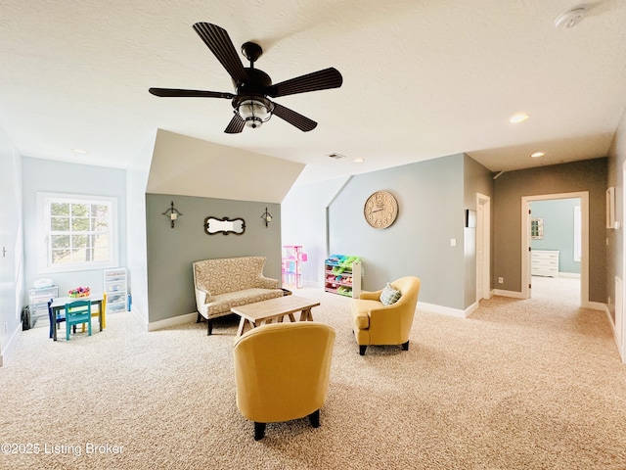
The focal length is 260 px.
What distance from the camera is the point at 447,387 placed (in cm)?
229

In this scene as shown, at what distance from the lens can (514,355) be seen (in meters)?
2.87

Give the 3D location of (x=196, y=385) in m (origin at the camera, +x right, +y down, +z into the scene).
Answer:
(-1.06, 1.36, 2.36)

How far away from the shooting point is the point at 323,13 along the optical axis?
1.47 m

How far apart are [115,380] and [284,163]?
140 inches

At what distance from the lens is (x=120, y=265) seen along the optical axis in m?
4.97

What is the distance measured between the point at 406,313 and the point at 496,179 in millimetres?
4405

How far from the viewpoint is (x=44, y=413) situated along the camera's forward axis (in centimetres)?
199

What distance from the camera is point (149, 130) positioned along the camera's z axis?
3.14 meters

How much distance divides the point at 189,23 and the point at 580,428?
3.66m

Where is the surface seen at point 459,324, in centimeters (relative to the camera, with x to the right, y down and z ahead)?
(214, 131, 382)

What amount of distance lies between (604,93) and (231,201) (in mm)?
4681

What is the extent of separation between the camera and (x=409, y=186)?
15.6 ft

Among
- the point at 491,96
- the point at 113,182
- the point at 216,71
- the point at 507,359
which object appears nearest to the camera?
the point at 216,71

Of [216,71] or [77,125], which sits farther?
[77,125]

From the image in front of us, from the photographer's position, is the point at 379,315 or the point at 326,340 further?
the point at 379,315

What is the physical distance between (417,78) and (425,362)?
8.78 ft

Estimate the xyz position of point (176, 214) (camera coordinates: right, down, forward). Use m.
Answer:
(-2.05, -0.30, 3.92)

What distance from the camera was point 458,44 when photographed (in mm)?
1714

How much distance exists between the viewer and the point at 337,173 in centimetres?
555

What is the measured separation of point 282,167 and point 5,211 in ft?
11.6

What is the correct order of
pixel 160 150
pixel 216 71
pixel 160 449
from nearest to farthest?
1. pixel 160 449
2. pixel 216 71
3. pixel 160 150
